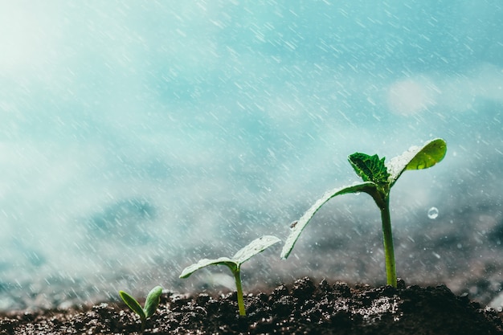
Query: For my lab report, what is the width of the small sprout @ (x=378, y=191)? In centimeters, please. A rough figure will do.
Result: 5 centimeters wide.
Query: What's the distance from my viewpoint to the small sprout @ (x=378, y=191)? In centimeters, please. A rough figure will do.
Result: I'd estimate 26 centimeters.
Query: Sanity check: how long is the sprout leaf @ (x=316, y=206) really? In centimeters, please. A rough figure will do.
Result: 4 centimeters end to end.
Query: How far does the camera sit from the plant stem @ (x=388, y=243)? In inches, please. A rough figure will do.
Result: Somewhere near 10 inches.
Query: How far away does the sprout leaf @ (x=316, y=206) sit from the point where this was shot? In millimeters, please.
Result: Depth: 240 millimeters.
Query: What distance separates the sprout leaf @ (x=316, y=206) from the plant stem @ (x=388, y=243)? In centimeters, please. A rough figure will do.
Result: Best guess: 4 centimeters.
